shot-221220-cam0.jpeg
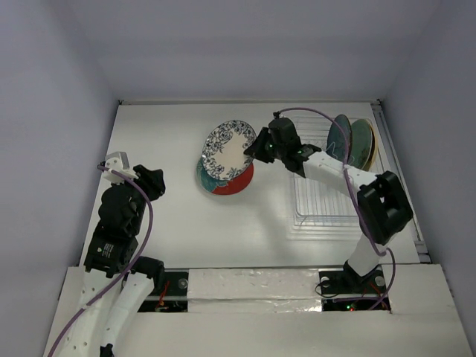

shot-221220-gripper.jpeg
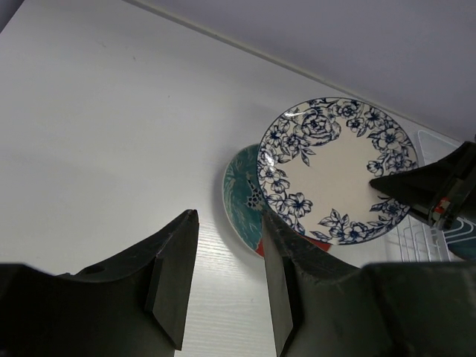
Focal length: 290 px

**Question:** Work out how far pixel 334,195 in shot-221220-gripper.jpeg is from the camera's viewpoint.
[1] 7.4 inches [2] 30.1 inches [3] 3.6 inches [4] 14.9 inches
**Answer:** [4]

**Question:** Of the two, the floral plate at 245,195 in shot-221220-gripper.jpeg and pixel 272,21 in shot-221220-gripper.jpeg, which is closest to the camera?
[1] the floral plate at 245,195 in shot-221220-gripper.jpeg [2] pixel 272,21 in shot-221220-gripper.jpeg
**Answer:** [1]

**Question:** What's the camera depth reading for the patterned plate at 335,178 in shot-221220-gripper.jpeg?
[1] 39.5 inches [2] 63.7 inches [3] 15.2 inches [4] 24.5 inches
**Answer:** [3]

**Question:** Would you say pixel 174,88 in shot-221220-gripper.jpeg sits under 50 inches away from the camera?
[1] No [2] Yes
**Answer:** [2]

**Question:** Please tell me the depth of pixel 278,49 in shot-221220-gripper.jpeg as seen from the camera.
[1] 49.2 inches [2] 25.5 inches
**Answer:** [2]

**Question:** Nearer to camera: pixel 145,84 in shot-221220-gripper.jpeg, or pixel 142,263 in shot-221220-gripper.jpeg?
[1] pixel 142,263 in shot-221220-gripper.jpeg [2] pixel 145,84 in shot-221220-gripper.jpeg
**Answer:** [1]

